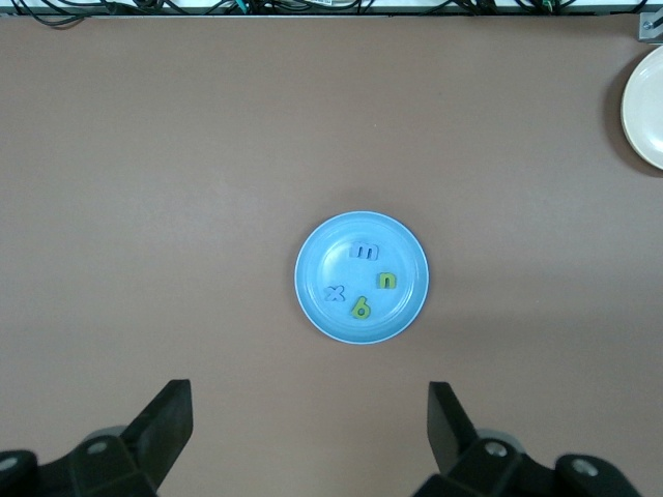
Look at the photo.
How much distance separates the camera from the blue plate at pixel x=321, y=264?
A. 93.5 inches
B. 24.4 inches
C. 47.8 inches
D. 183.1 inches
B. 24.4 inches
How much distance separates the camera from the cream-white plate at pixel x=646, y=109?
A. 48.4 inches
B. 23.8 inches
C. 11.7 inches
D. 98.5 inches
B. 23.8 inches
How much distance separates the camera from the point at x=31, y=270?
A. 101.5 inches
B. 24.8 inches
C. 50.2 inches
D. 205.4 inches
B. 24.8 inches
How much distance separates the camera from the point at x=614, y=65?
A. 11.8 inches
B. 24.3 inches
B. 24.3 inches
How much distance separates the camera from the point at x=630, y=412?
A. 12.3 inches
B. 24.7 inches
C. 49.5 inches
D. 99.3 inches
B. 24.7 inches
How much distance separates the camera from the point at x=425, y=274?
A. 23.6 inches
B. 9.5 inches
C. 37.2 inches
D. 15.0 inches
A. 23.6 inches
